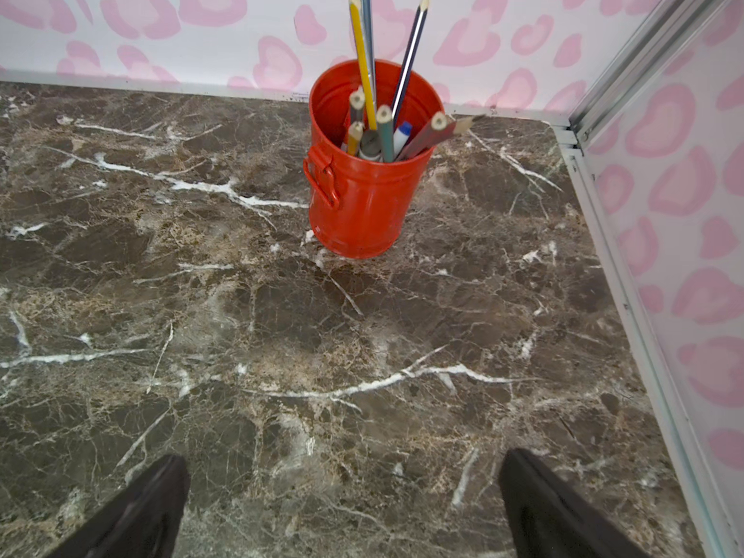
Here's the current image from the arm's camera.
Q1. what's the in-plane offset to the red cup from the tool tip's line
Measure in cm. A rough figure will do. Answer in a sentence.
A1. Adjust 2 cm to the right and 4 cm up.

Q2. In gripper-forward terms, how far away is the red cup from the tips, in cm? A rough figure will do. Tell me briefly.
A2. Roughly 17 cm ahead of the tips.

